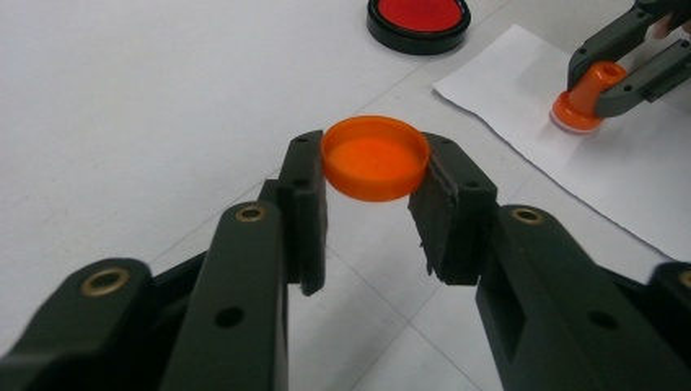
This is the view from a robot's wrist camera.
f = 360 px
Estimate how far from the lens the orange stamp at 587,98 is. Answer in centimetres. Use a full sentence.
The depth at the orange stamp at 587,98 is 18.0 centimetres.

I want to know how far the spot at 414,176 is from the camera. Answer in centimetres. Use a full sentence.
From where the picture was taken, the spot at 414,176 is about 9.5 centimetres away.

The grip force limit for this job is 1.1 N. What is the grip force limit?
The grip force limit is 1.1 N.

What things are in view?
Two dark grippers, a shallow orange cap, an orange stamp-like object, a red ink pad in a round black case and a sheet of white paper on a pale surface are in view.

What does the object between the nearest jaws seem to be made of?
It seems to be made of plastic.

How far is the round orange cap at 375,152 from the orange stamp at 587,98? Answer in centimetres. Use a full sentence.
distance from the round orange cap at 375,152 to the orange stamp at 587,98 is roughly 14.4 centimetres

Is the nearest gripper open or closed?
Its jaws are partly open, with a round orange cap held between them.

